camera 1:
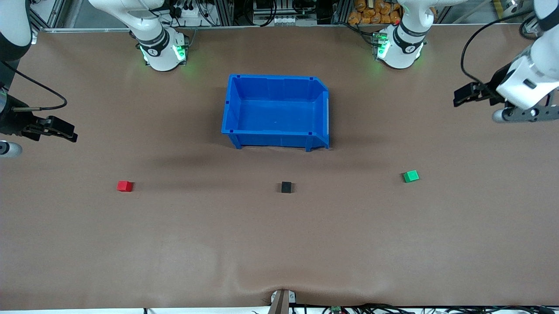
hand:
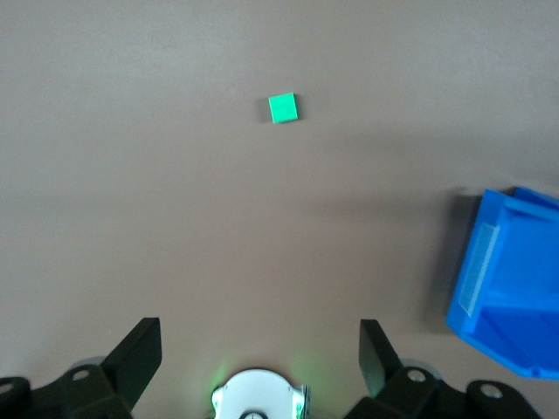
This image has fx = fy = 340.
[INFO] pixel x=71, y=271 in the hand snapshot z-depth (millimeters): 597
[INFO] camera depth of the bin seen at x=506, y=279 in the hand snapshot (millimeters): 576
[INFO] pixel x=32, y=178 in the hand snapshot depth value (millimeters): 539
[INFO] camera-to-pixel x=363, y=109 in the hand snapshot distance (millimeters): 492
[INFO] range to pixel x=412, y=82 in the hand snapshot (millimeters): 477
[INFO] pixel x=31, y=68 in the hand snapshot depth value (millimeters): 482
